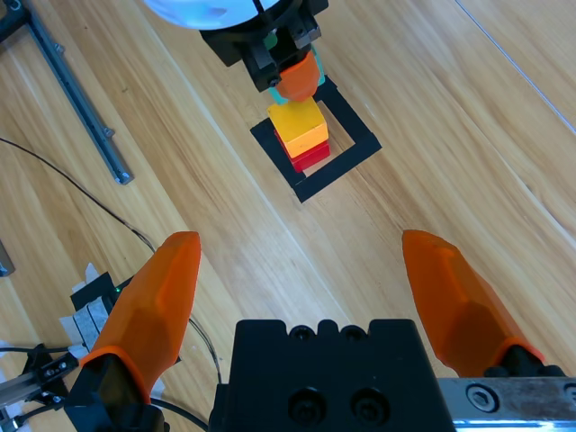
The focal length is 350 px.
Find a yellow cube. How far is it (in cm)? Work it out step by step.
Position in the image: (299, 121)
Opposite edges: (278, 133), (320, 112)
Span in the image = √((320 − 278)² + (133 − 112)²) = 47 px
Real span ≈ 4.0 cm
Depth = focal length × real span ÷ span in the image = 350 × 4.0 ÷ 47 = 29.8 cm
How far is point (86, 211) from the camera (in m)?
0.414
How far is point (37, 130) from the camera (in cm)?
43.6
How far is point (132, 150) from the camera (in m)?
0.412
